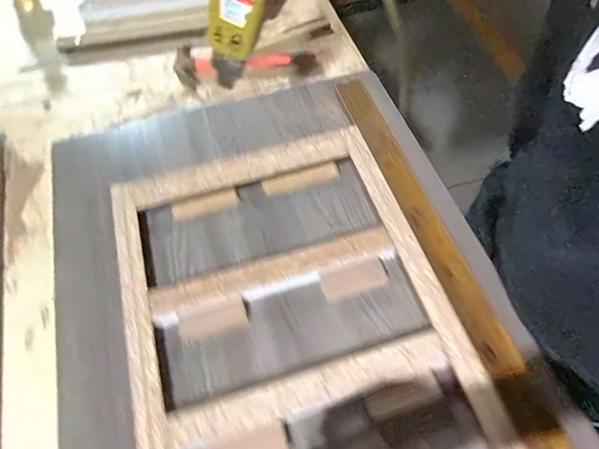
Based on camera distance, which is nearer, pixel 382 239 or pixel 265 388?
pixel 265 388

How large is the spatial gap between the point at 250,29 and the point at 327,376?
35.4 cm

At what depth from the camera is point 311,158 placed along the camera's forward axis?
24.74 inches

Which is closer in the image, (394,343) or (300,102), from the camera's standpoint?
(394,343)

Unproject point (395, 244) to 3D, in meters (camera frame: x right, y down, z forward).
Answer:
(0.125, 0.026, 0.562)

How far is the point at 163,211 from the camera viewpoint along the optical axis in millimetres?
620

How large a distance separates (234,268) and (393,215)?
0.728 feet

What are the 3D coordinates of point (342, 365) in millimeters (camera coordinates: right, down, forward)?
(48, 157, 479)

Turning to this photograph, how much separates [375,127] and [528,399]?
430 millimetres

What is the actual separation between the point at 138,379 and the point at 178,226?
206 mm

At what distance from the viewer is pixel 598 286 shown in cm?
32.9

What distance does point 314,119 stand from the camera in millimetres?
706

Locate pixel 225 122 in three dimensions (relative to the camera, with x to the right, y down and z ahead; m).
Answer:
(-0.121, -0.166, 0.700)

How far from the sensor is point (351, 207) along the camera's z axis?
59.6 cm

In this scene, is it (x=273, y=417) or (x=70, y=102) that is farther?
(x=70, y=102)

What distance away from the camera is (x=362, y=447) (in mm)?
445

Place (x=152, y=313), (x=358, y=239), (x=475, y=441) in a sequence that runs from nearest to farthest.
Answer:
(x=475, y=441), (x=152, y=313), (x=358, y=239)

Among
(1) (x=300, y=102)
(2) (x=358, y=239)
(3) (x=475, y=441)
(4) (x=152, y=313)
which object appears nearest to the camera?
(3) (x=475, y=441)

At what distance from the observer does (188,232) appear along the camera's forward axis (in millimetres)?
592

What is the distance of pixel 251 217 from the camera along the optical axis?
0.603 m

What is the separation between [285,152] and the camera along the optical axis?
24.57 inches

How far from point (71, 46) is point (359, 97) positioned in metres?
0.542

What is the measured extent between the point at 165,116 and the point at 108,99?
0.432ft
